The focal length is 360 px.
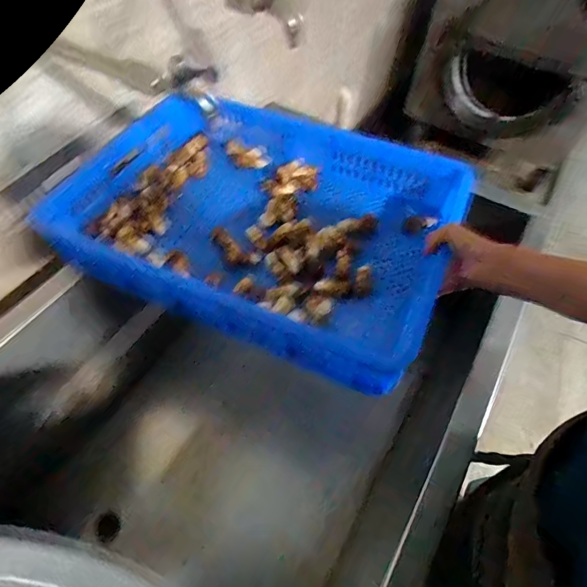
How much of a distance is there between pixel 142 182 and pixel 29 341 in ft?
1.182

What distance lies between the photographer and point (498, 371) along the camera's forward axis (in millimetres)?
555

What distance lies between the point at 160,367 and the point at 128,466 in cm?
20.7

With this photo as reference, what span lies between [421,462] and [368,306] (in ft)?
1.152

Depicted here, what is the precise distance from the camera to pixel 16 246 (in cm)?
70.2

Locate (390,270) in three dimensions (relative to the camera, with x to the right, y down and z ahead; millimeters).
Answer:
(159, -37, 598)

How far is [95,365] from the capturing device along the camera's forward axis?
0.742m

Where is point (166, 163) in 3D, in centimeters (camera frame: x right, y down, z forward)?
(-25.1, -25.6, 72.2)

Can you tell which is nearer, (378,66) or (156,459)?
(156,459)

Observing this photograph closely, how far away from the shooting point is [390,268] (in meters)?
0.602

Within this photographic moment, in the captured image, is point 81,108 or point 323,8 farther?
point 323,8

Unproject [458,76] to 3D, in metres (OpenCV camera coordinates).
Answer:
(0.563, -0.740, 1.246)

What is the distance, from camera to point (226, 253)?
2.003 feet

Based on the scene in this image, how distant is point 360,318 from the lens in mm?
539

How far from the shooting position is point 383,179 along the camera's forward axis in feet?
2.202

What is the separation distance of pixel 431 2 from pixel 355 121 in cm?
81.5

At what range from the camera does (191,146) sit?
2.368ft

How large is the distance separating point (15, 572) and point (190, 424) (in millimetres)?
577

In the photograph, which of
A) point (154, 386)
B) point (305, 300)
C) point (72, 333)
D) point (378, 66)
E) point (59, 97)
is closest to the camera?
point (305, 300)

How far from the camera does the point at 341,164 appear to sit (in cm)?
68.6

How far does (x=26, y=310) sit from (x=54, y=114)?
352 millimetres

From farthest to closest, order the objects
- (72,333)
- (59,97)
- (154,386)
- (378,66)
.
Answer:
(378,66), (154,386), (72,333), (59,97)
